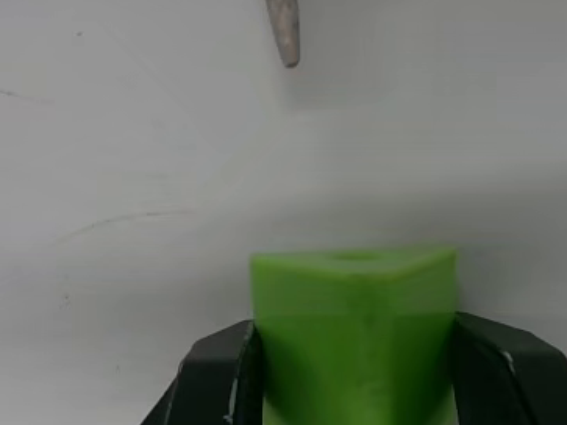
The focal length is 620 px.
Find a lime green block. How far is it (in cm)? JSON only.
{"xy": [353, 324], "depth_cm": 7.7}
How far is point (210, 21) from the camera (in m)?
0.096
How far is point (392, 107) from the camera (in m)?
0.096
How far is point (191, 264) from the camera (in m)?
0.099
